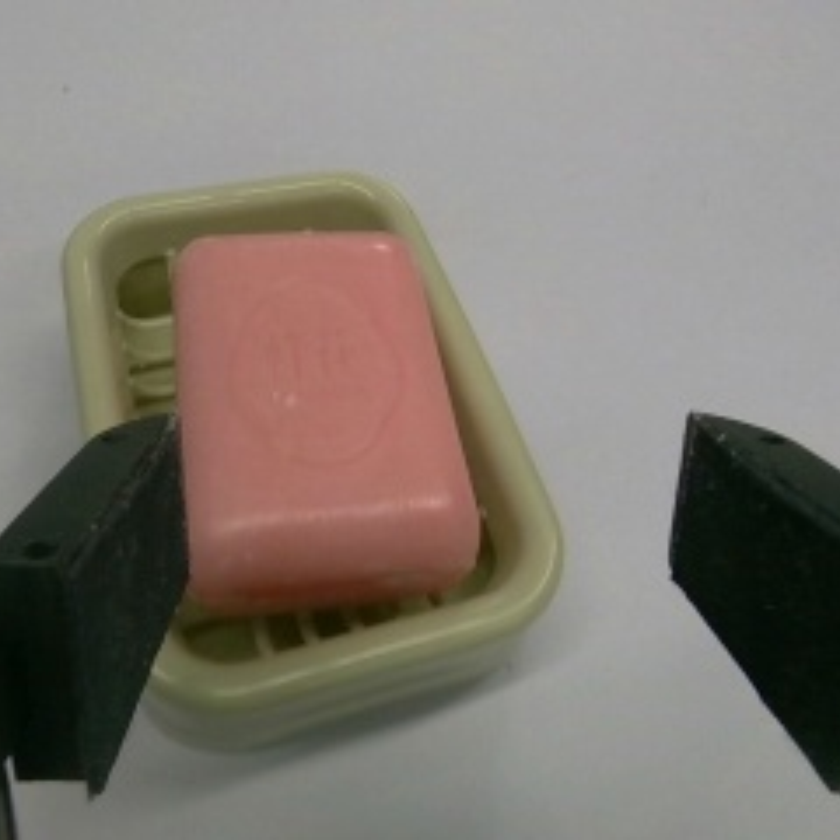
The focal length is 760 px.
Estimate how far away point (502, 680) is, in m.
0.162
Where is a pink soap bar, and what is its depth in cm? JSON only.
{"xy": [330, 516], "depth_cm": 13.3}
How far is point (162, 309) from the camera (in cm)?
19.3
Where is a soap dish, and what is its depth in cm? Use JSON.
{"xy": [260, 677], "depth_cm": 12.8}
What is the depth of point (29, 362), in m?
0.193
